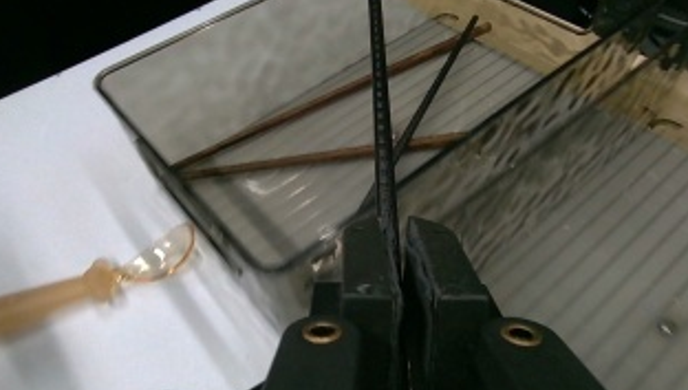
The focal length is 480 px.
| the spot at <250, 336> camera depth | 22.5 cm. |
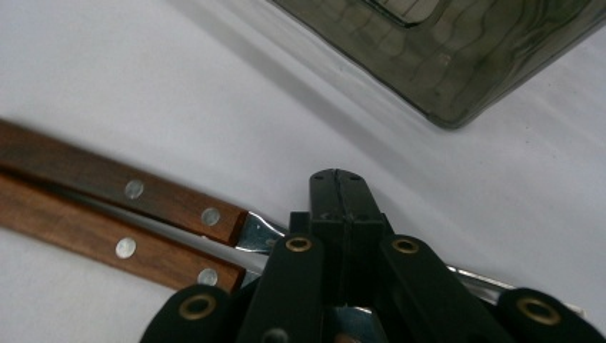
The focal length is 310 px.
| the spot at <106, 222> camera depth | 10.1 cm. |
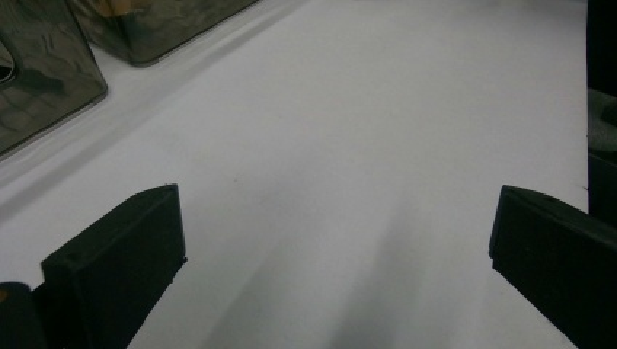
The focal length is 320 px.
| the spot at <150, 66> camera depth | 20.4 cm. |
